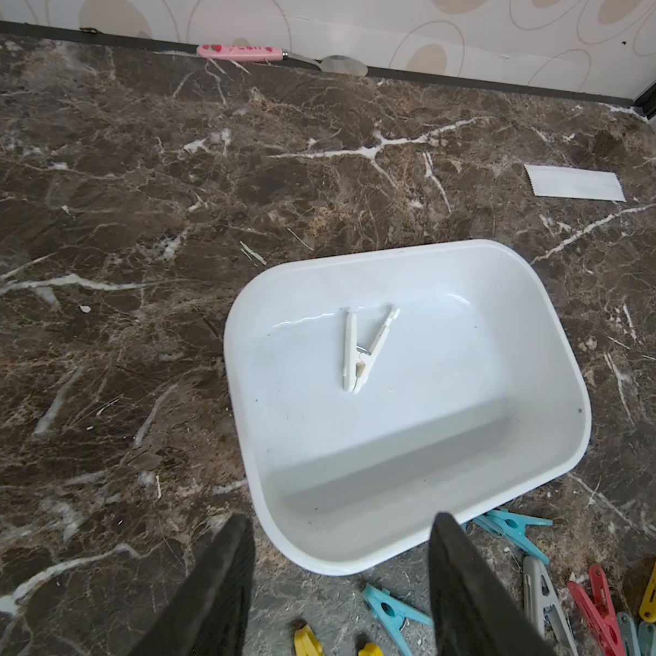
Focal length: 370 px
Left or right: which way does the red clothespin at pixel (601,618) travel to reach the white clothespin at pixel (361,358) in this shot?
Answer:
Left
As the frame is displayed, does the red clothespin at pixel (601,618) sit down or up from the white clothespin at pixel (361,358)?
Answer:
Down
